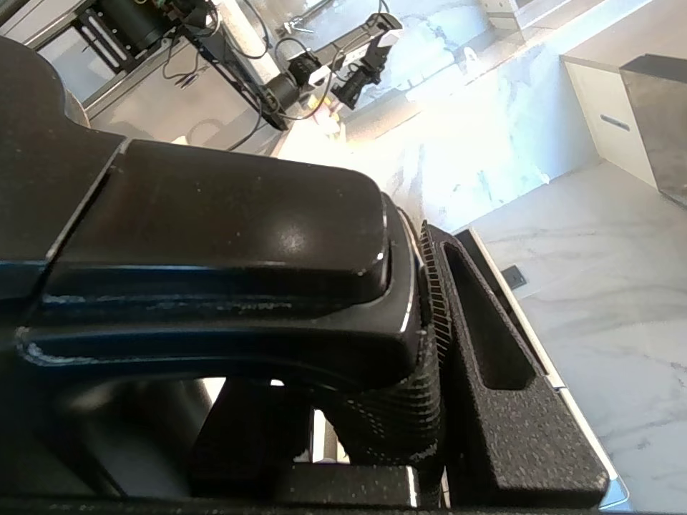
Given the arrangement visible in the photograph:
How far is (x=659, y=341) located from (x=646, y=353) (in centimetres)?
3.0

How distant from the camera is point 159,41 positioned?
1055 millimetres

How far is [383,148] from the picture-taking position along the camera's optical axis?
1385 mm

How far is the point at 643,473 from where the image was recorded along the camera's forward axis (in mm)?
632

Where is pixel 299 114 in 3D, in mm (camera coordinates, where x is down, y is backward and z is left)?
(-401, -1304, 125)

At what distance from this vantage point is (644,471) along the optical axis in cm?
63.3

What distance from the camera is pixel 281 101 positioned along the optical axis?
122.1 centimetres

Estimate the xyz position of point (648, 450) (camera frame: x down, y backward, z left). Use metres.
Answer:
(0.272, -0.649, -0.429)

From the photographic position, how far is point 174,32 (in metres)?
1.058

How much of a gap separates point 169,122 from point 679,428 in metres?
1.447

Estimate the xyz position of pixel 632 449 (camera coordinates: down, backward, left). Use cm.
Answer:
(27.6, -66.3, -41.6)

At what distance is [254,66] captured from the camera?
117.3 centimetres

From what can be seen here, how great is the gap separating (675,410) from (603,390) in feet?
0.344

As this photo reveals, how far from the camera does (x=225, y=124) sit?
1.421 meters

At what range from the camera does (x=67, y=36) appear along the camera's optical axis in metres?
1.078
